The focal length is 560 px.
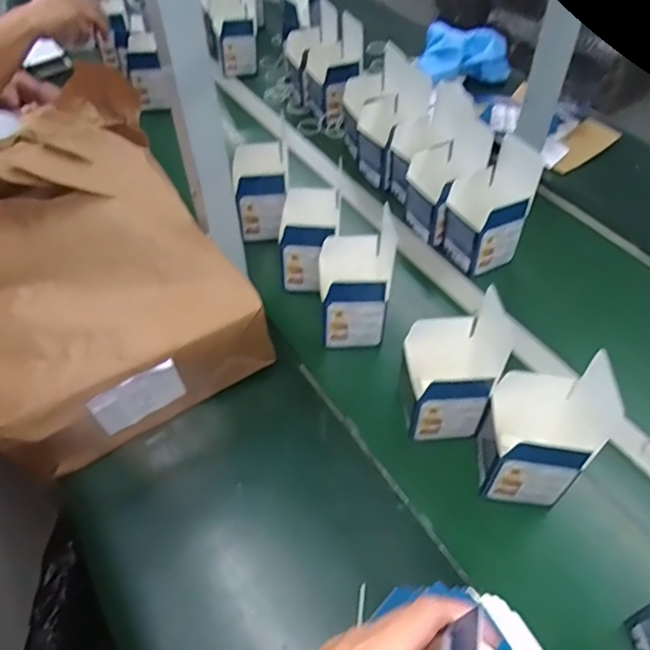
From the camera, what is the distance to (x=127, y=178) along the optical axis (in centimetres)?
70.1

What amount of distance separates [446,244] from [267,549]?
19.73 inches

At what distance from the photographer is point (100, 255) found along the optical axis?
0.664 m

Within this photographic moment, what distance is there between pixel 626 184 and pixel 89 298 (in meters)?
0.867

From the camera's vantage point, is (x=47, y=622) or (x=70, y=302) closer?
(x=70, y=302)

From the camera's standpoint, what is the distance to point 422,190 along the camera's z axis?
80.6 cm

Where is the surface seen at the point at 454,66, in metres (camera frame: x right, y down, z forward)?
(0.253, -0.505, 1.083)

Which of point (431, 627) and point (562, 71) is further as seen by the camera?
point (562, 71)

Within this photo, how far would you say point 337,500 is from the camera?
2.004 feet

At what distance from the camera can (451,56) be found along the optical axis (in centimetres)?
107.3

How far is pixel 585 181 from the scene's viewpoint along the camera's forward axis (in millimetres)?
945

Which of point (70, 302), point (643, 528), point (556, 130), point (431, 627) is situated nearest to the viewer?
point (431, 627)

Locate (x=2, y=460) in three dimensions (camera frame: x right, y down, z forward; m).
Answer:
(-0.806, 0.339, 1.398)

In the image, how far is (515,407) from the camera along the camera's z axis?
59.8 centimetres

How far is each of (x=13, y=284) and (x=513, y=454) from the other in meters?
0.605

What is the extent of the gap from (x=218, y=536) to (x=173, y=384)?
175 millimetres

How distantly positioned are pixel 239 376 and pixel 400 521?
25.6cm

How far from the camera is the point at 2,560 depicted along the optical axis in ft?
4.143

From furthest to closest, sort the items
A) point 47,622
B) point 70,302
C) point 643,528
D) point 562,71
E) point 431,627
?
point 562,71, point 47,622, point 70,302, point 643,528, point 431,627

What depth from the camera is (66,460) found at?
617mm

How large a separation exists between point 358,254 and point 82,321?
0.339 meters

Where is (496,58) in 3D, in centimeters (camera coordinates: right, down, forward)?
(33.6, -52.3, 108.8)

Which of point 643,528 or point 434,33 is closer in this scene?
point 643,528
